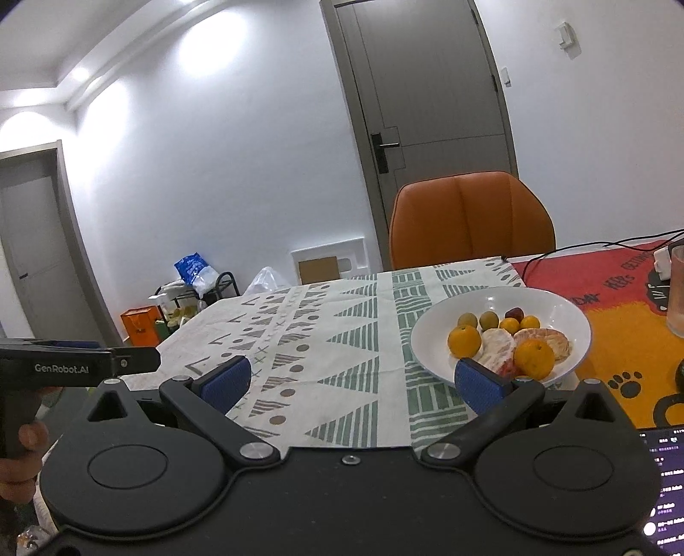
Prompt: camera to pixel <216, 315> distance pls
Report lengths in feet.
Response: Close to 2.1 feet.

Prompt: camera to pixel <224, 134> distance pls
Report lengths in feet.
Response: Close to 5.7 feet.

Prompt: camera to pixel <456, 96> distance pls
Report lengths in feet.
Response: Close to 4.9 feet.

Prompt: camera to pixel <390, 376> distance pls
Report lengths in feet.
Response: Close to 1.1 feet.

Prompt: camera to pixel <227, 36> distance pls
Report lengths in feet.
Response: Close to 4.9 feet.

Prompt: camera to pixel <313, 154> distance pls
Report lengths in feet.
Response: Close to 5.7 feet.

